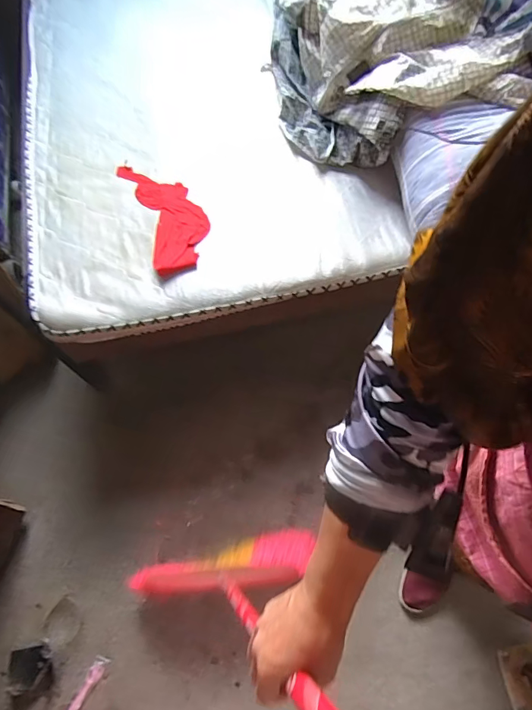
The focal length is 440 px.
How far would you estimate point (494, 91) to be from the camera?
95.9 cm

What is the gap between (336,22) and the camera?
1.084m

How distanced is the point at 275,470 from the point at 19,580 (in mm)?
667

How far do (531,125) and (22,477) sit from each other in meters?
1.297

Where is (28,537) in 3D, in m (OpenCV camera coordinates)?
(-0.590, 0.459, 1.075)

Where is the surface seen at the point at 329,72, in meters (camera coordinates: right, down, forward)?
(0.156, -0.672, 1.111)

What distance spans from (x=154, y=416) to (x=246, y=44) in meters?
1.104

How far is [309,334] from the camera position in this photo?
1.221 meters

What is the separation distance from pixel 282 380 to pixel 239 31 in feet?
3.524

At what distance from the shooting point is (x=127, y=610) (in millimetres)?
984

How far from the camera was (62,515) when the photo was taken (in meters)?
1.097

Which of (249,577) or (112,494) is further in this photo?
(112,494)

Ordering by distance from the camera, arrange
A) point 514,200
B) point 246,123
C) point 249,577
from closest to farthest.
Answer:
point 514,200 → point 249,577 → point 246,123

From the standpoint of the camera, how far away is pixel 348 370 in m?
1.233

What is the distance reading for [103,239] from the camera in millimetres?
1072

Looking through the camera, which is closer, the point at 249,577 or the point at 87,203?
the point at 249,577

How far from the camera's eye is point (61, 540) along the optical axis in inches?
41.91

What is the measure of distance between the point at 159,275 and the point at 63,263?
23.5 cm

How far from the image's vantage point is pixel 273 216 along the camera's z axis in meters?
1.082

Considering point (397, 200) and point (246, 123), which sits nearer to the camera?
point (397, 200)

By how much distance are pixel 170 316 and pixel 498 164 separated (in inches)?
33.26

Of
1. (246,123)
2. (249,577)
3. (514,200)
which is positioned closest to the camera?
(514,200)

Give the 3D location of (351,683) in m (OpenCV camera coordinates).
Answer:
(0.180, 0.697, 0.857)
